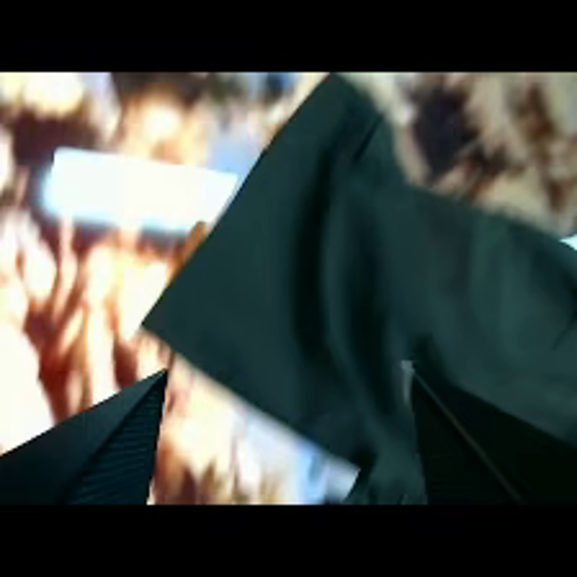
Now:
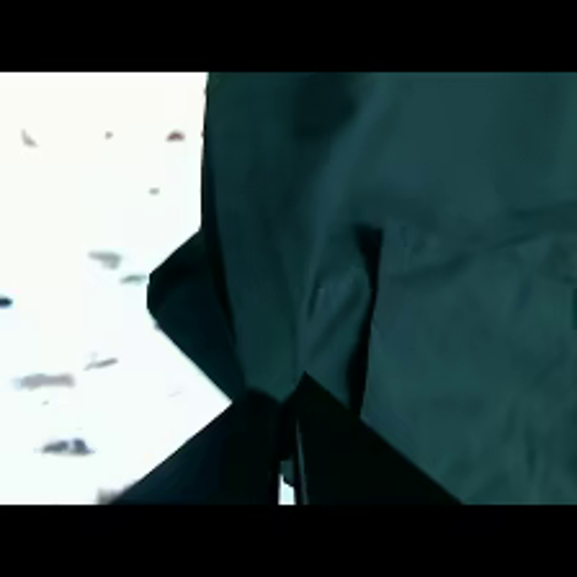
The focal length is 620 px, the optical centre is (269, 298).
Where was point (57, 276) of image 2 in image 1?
out of view
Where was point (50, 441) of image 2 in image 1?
out of view
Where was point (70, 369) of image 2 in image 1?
out of view
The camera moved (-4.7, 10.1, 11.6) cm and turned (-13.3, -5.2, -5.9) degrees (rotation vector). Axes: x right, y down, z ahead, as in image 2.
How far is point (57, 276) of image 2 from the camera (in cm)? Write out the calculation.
Same point in image 1: out of view, so can't triangulate
Estimated depth ≈ 23.7 cm
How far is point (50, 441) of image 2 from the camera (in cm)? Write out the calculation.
Same point in image 1: out of view, so can't triangulate
Estimated depth ≈ 24.8 cm
